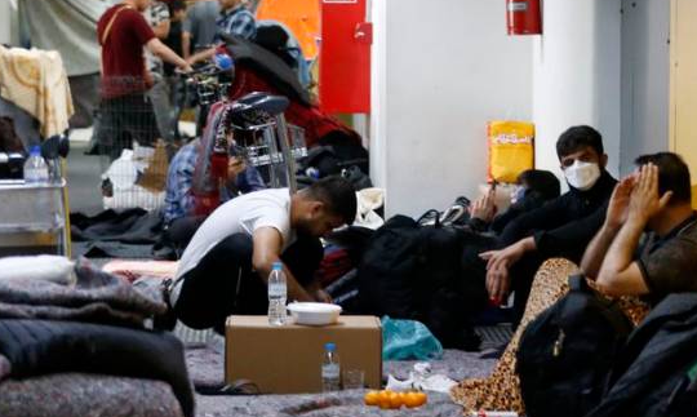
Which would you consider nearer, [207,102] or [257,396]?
[257,396]

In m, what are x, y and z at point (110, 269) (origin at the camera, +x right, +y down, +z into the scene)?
(-1.26, 0.32, 10.86)

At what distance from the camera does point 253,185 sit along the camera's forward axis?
12201mm

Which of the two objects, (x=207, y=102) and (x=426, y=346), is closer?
(x=426, y=346)

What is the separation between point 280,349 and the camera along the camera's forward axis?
7.84 m

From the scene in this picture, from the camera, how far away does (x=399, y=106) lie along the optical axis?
12081 millimetres

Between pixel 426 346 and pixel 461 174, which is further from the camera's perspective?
pixel 461 174

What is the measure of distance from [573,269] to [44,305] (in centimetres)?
294

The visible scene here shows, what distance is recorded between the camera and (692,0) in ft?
25.9

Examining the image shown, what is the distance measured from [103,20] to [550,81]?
16.8ft

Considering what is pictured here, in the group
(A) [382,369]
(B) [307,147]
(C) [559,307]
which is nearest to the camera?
(C) [559,307]

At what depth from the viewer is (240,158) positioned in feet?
39.7

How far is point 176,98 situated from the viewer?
49.5 feet

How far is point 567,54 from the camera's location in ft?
33.9

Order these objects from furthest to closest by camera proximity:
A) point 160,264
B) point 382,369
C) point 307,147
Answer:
point 307,147
point 160,264
point 382,369

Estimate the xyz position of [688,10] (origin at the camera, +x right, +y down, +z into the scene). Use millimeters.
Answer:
(1305, -757, 7952)

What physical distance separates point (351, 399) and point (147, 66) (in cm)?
775

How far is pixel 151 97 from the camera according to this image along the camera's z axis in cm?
1438

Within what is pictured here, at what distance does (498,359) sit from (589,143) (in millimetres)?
974

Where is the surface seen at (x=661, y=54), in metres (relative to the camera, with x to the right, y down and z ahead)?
(1.33, -0.65, 8.77)

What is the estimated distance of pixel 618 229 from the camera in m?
7.71

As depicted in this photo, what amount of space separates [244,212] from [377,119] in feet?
14.5

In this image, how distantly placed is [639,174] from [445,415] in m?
1.12
